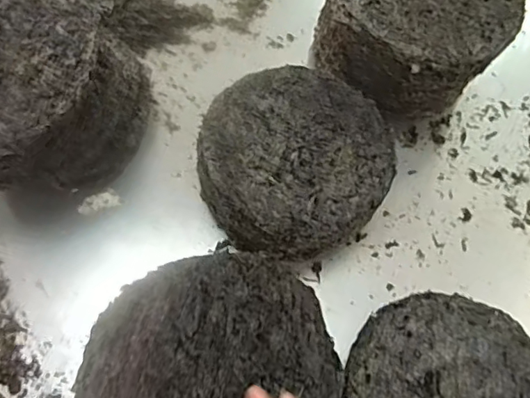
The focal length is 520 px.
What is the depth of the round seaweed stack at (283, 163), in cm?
58.8
